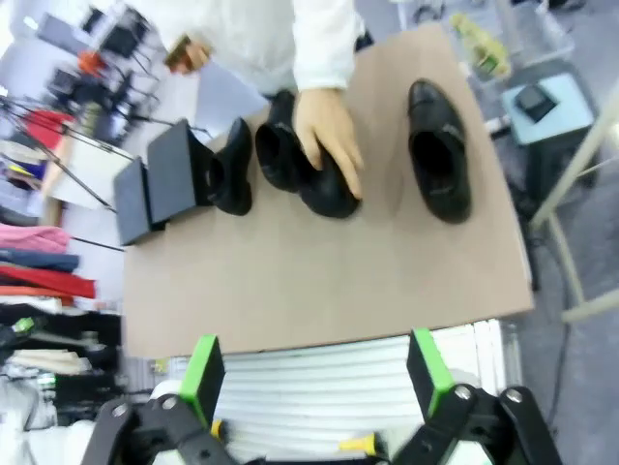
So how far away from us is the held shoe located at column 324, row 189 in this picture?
59.5 cm
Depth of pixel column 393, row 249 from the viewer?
57.5 cm
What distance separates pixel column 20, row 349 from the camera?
144.6 cm
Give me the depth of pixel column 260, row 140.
70.1 cm
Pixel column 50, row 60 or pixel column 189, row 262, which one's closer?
Pixel column 189, row 262
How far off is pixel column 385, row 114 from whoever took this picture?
63.3 cm
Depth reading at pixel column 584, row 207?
102.5 cm
